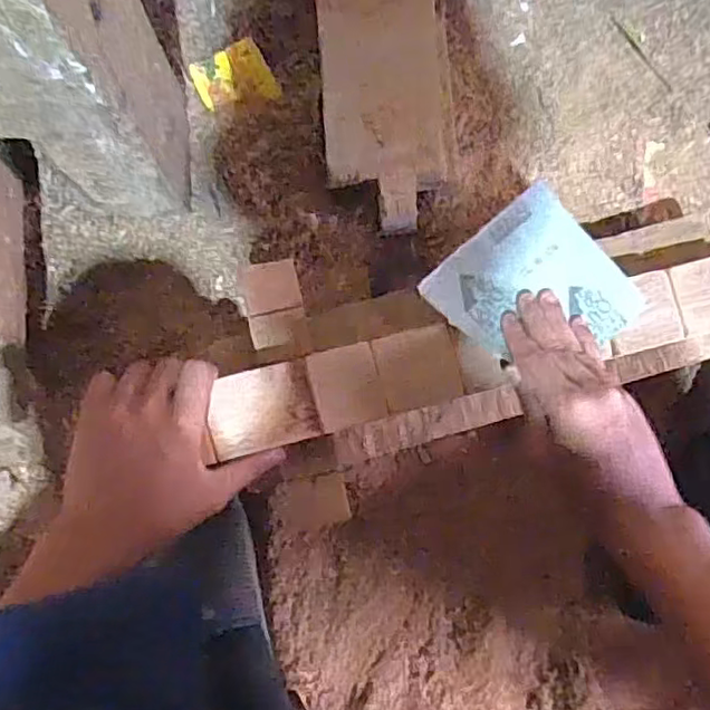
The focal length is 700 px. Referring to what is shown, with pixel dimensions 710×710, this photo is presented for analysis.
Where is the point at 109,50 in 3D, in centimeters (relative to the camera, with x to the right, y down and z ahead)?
(-13.7, -17.0, 39.0)

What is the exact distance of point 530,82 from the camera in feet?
2.022

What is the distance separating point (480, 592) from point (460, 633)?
3.6 centimetres

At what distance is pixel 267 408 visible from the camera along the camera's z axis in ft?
1.453

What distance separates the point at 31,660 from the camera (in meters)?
0.290

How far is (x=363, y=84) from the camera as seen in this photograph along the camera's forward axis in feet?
1.793

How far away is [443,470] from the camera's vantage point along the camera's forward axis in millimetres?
576

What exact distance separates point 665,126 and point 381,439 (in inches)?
14.94

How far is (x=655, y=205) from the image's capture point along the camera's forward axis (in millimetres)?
607

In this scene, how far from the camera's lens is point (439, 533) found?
0.572 meters

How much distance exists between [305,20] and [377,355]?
310mm

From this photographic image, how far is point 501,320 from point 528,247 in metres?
0.055

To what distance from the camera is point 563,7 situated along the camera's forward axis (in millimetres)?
618

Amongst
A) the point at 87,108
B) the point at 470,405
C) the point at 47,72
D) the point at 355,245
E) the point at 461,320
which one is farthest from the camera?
the point at 355,245

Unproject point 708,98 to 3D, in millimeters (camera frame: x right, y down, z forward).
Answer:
(310, -225, 610)

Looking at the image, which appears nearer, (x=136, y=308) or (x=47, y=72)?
(x=47, y=72)

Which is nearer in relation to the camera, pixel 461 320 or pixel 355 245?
pixel 461 320

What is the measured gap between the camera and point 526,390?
43.1 centimetres

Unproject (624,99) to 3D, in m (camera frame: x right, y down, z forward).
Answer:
(0.239, -0.227, 0.619)

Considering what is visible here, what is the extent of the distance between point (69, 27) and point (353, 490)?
37.2 cm

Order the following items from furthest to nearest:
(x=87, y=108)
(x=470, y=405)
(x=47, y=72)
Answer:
(x=470, y=405) > (x=87, y=108) > (x=47, y=72)

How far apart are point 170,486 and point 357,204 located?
0.924ft

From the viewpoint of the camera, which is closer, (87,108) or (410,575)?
(87,108)
